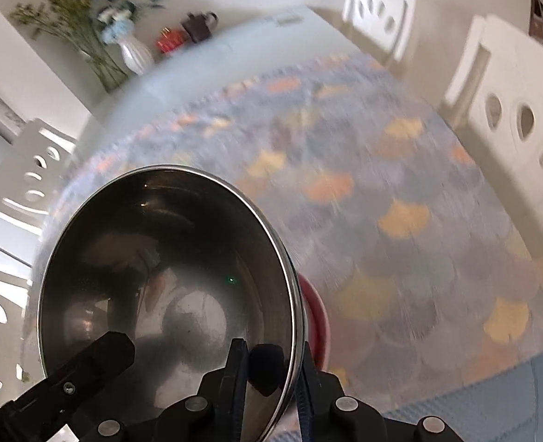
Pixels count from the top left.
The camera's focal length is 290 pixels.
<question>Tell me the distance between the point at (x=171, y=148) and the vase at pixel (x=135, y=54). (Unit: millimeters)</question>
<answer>589 millimeters or so.</answer>
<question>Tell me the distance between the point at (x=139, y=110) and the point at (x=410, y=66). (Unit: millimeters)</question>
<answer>637 millimeters or so.</answer>
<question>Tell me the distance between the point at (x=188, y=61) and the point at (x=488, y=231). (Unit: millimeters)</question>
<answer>826 millimeters or so.</answer>
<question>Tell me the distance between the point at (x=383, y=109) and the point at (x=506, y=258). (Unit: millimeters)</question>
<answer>263 millimeters or so.</answer>
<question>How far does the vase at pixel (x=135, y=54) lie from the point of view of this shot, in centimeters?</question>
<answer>Estimated at 75.3 centimeters.</answer>
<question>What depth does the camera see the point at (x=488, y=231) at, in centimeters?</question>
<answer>It's about 24.0 centimeters away.</answer>
